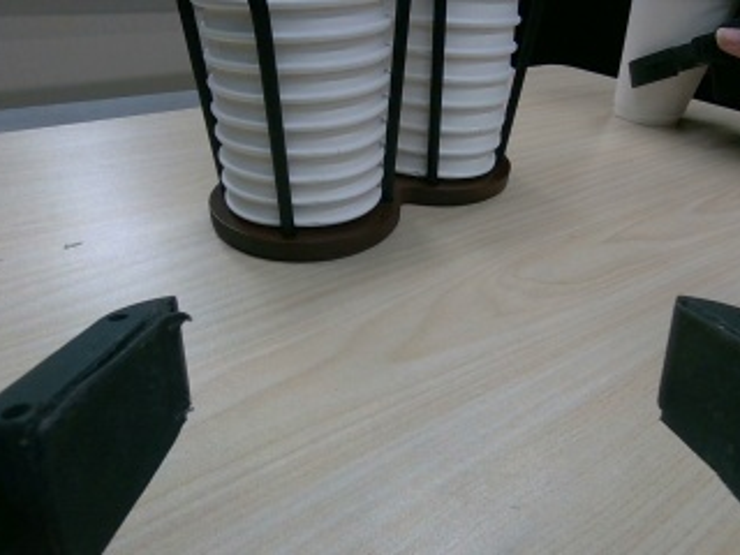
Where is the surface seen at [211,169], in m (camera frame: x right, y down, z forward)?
(-0.105, -0.072, 0.338)

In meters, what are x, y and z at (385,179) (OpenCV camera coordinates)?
(0.008, -0.053, 0.272)

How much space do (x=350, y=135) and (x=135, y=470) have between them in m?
0.182

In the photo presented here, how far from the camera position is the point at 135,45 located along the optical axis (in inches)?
53.00

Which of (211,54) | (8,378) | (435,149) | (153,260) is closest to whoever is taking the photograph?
(8,378)

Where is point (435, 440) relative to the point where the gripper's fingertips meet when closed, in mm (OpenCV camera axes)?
(9, 46, 50)

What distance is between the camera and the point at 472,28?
0.843 feet

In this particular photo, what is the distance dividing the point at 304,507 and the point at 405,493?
3.0 cm

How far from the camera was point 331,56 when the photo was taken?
0.676 ft

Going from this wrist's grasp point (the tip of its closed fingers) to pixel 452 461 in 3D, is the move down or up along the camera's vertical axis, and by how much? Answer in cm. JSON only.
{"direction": "down", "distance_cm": 5.0}

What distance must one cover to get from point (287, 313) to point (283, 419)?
0.056m

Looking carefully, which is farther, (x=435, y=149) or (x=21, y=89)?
(x=21, y=89)

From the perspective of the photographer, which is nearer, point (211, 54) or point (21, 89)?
point (211, 54)

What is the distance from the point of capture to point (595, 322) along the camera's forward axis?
216mm

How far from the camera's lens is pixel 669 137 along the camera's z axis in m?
0.426

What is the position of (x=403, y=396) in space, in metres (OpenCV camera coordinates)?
(0.012, 0.042, 0.179)

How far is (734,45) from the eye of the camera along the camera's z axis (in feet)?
1.153

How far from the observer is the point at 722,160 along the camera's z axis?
0.386 meters

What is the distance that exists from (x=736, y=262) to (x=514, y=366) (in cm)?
16.1

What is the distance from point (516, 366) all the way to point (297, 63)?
0.487 feet

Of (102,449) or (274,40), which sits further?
(274,40)

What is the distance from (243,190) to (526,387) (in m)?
0.157

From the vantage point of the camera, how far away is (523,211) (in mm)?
301

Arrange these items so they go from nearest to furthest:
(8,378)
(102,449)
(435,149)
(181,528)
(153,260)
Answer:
(102,449), (181,528), (8,378), (153,260), (435,149)

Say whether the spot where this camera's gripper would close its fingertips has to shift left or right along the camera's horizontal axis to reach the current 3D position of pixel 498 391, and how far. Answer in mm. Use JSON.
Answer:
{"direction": "right", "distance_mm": 34}

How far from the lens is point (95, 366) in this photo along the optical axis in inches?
2.69

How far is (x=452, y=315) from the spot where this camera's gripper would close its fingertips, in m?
0.107
